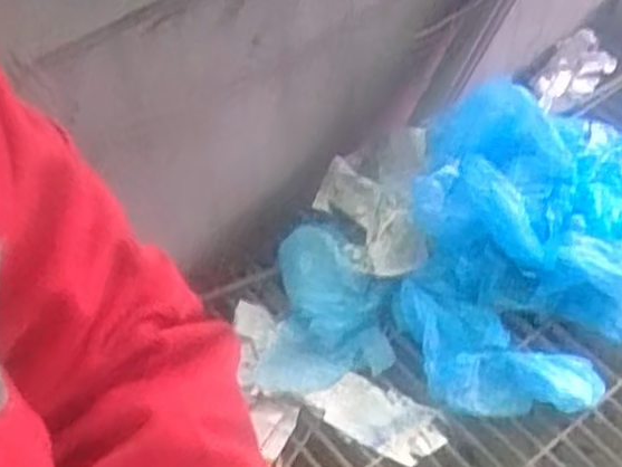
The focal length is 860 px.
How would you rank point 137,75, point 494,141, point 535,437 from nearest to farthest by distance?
point 137,75, point 535,437, point 494,141

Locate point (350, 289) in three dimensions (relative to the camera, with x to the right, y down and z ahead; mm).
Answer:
(71, 103, 1571)

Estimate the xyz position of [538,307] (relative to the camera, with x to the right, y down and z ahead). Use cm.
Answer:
(42.6, 13.9, 160.1)

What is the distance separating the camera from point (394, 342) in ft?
5.126

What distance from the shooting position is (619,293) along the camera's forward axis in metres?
1.523

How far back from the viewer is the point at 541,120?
1595 millimetres

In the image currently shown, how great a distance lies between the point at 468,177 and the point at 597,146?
33.2 centimetres

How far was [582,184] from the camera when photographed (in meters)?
1.592

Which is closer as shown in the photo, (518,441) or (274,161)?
(518,441)

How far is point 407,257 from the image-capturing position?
1605mm

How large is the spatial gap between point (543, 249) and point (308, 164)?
469 millimetres

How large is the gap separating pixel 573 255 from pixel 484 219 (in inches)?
6.67

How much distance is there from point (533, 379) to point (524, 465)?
0.147m

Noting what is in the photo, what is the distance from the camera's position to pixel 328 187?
5.525 ft

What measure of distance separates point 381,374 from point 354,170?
41.0 cm

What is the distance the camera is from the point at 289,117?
1.604 m

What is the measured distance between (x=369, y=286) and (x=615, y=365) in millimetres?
481

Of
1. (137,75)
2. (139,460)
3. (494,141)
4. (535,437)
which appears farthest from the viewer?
(494,141)

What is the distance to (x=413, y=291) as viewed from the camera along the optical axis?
1543 mm

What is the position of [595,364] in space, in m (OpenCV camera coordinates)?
(0.508, 0.234, 1.525)

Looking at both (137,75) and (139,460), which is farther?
(137,75)

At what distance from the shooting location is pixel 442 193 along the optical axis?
154.8 centimetres

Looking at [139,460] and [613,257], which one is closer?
[139,460]
